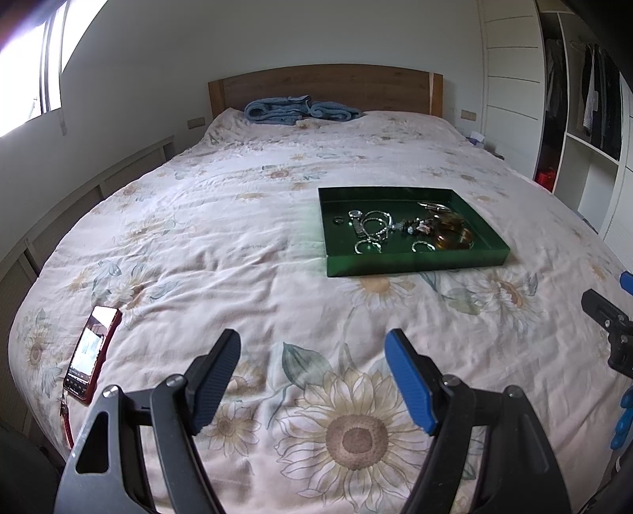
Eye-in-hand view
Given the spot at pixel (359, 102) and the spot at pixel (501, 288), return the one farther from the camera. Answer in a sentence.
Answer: The spot at pixel (359, 102) is the farther one.
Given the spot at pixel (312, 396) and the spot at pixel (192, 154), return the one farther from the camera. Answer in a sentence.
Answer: The spot at pixel (192, 154) is the farther one.
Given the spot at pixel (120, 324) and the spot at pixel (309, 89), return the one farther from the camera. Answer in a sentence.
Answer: The spot at pixel (309, 89) is the farther one.
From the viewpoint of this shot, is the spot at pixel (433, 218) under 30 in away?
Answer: yes
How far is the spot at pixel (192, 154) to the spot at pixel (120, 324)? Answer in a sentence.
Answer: The distance is about 43.4 in.
